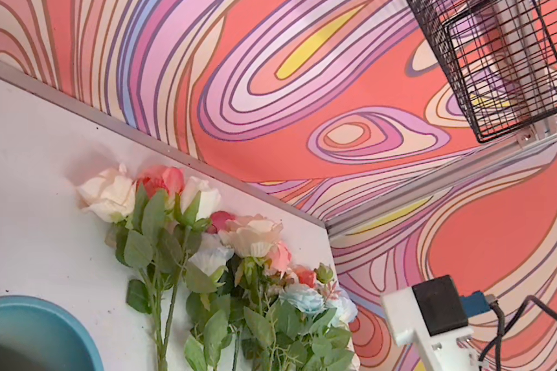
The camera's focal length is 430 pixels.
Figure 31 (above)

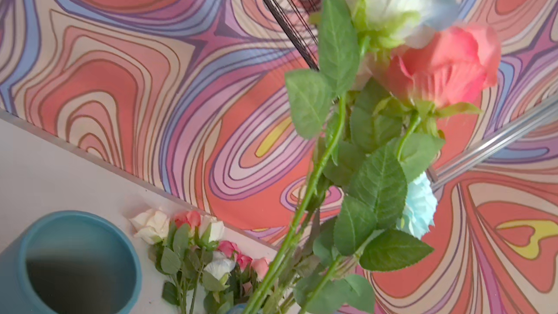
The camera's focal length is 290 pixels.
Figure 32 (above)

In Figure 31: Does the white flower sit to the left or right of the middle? left
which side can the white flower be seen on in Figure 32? left
